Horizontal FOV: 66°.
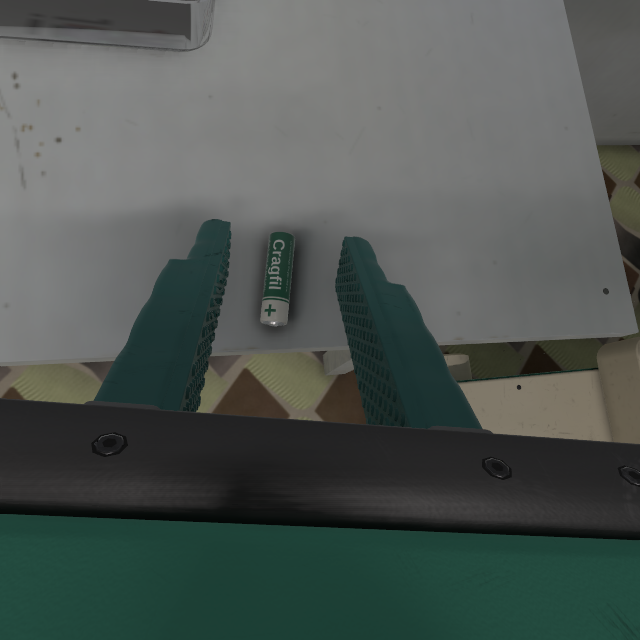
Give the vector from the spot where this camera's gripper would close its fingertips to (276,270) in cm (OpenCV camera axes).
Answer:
(-0.8, 0.1, 5.1)

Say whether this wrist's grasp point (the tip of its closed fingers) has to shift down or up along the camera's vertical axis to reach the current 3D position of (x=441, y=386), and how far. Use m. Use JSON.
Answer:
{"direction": "down", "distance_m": 0.043}

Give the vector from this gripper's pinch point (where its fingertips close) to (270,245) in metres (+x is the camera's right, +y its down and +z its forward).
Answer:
(-0.012, -0.013, 0.057)

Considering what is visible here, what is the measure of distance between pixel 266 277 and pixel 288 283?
0.47 inches

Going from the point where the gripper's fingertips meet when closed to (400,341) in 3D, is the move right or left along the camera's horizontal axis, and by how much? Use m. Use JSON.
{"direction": "right", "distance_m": 0.036}

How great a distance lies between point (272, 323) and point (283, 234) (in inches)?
1.89

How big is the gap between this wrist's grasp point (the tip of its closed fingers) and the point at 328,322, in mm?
73

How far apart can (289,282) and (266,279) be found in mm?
12

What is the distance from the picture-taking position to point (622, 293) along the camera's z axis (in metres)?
0.303

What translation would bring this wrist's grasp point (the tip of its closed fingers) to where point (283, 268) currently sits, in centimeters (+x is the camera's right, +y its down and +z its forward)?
(-0.5, 0.0, 5.2)

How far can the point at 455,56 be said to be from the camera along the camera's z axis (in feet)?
1.051

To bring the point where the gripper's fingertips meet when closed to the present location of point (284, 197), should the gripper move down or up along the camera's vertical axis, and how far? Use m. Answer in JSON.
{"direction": "up", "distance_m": 0.043}

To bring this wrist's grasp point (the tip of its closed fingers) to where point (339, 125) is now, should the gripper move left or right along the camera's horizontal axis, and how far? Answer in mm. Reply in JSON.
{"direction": "right", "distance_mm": 26}

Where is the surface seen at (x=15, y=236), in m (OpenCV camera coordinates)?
(-0.157, -0.043, 0.254)

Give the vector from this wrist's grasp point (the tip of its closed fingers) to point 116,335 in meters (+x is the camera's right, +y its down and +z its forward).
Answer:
(-0.089, 0.035, 0.045)

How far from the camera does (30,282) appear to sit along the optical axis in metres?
0.250

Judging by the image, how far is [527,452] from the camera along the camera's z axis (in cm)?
8.2

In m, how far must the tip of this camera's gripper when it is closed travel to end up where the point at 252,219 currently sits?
0.079

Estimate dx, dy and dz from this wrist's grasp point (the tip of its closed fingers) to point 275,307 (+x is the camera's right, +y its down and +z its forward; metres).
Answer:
(-0.008, 0.021, 0.047)

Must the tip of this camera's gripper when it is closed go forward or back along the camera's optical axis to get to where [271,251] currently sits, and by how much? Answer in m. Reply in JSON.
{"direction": "forward", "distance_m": 0.055}
